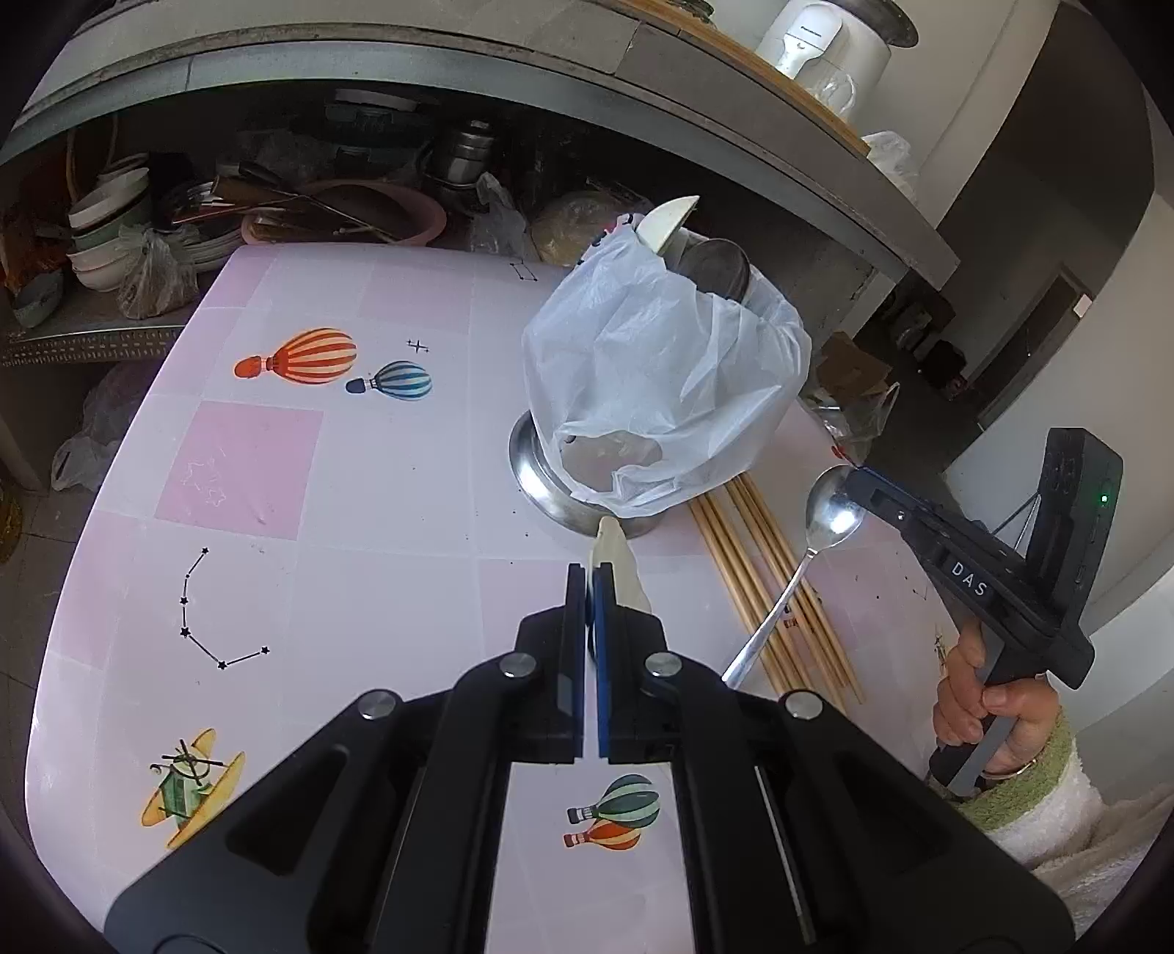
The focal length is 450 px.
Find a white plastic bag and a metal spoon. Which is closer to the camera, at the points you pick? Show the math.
White plastic bag: at (661, 388), depth ≈ 18.2 cm
Metal spoon: at (834, 516), depth ≈ 24.8 cm
Depths: 18.2 < 24.8
Closer to the camera: white plastic bag
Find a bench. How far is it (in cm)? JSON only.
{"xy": [367, 528], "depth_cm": 22.6}
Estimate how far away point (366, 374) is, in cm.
29.1
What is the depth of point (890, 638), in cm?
33.0
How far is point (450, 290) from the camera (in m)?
0.384
